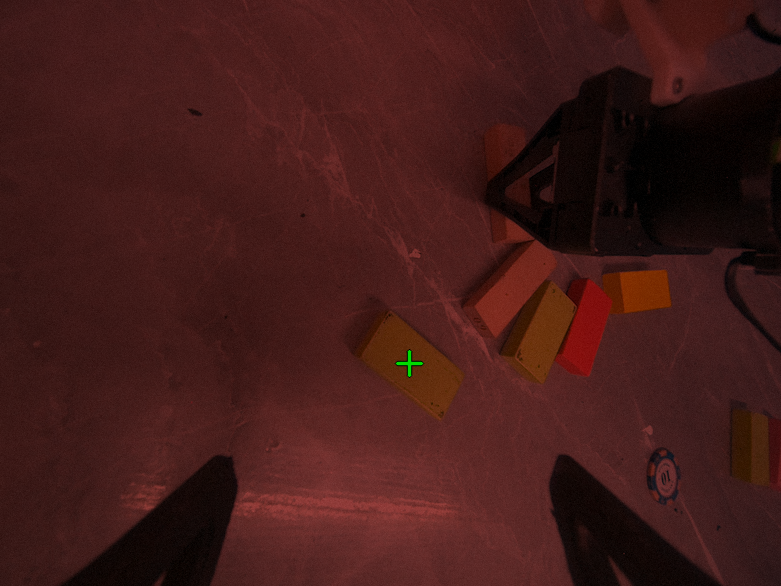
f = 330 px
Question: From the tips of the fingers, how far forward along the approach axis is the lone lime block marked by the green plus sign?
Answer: 84mm or so.

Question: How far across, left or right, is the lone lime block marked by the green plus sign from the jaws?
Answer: Roughly 11mm right.

